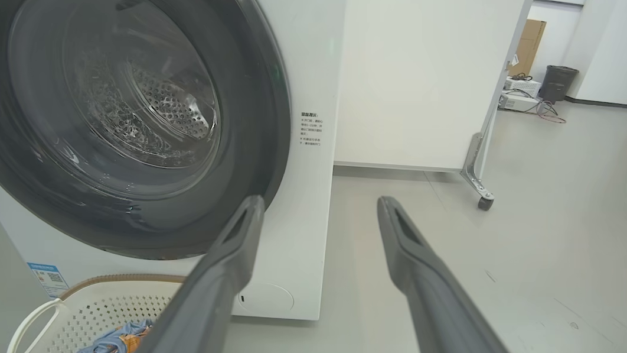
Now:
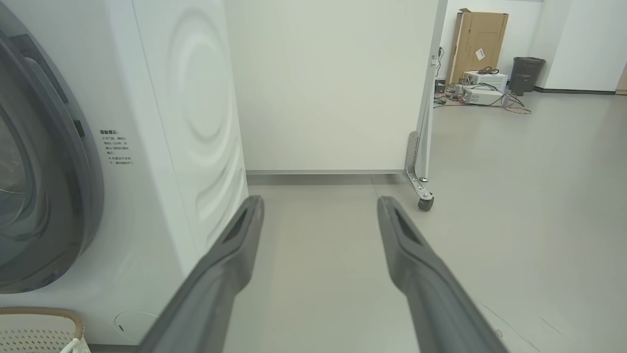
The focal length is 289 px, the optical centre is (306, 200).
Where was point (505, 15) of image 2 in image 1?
[543, 23]
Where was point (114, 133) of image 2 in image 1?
[314, 116]
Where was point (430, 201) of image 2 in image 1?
[491, 200]
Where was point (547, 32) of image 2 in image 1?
[583, 43]
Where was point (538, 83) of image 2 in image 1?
[570, 92]
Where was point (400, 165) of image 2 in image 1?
[459, 165]
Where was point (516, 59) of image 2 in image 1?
[549, 67]
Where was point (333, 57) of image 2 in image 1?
[414, 55]
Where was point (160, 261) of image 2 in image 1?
[309, 237]
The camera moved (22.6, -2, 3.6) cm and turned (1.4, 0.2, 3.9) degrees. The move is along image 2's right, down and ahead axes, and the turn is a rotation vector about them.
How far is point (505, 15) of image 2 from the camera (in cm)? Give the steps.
Match in image 1: (543, 23)
Lens distortion: too large to triangulate
Depth ≈ 244.9 cm
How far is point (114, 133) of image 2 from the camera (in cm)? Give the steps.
Match in image 1: (314, 116)
Lens distortion: small
With the camera's turn undone = (314, 116) rotated by (-1.4, -0.2, -3.9) degrees = (307, 123)
Shift in x = 307 - 114 = 193 px
Pixels from centre = 307 - 306 = 1 px
Depth = (focal length * move right - pixels from centre * move ahead) / shift = (289 * 22.6 - 1 * 3.6) / 193 = (6531.4 - 3.6) / 193 = 6527.8 / 193 = 33.8 cm
